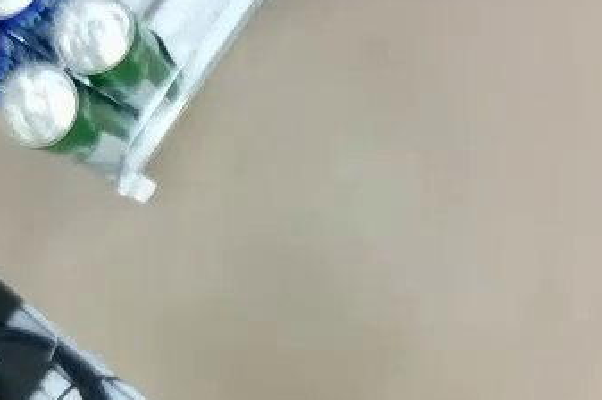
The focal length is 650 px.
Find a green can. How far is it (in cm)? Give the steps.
Position in the image: (102, 43)
Edge pixels: (88, 77), (139, 22)
Size in the image = √((139 − 88)² + (77 − 22)²) = 75 px
Physical size ≈ 4.5 cm
Distance from the camera = focal length × physical size ÷ size in the image = 650 × 4.5 ÷ 75 = 39.0 cm
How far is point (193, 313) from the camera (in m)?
0.507
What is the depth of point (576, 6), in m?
0.446
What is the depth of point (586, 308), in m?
0.452
